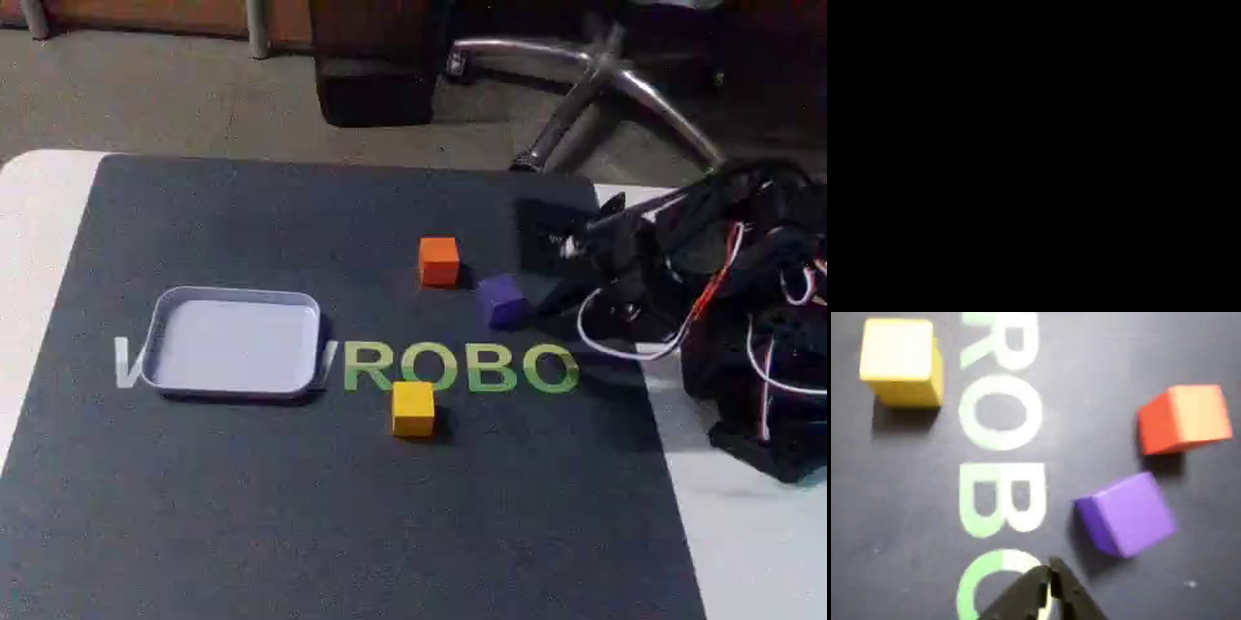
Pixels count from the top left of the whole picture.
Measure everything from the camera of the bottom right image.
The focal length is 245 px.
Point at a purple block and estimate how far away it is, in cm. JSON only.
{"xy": [1128, 513], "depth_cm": 9.6}
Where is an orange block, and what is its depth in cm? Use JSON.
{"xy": [1184, 418], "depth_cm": 10.5}
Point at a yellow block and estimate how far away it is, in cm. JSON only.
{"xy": [899, 361], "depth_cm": 8.6}
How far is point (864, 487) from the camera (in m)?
0.100
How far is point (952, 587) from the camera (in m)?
0.102
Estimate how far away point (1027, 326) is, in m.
0.124
